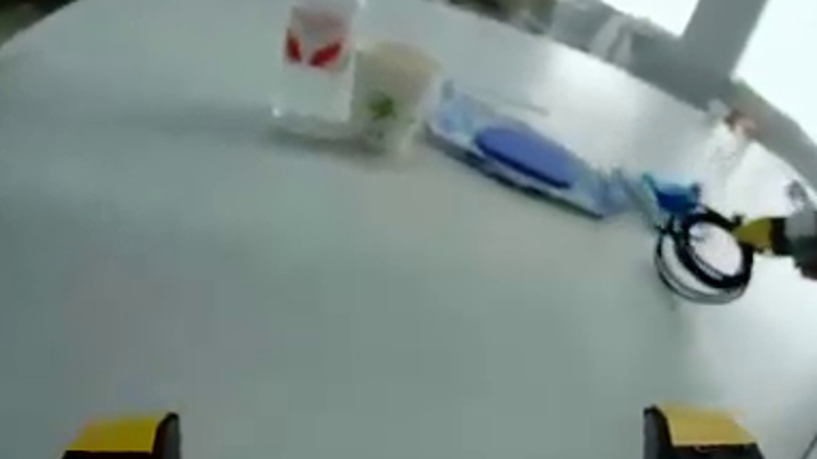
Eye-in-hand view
Is the paper cup located at <393, 73>'s width bigger than 30 millimeters? Answer in JSON. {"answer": true}
What depth would a depth sensor at the camera report for the paper cup located at <393, 73>, in mm? Answer in JSON. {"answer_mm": 334}
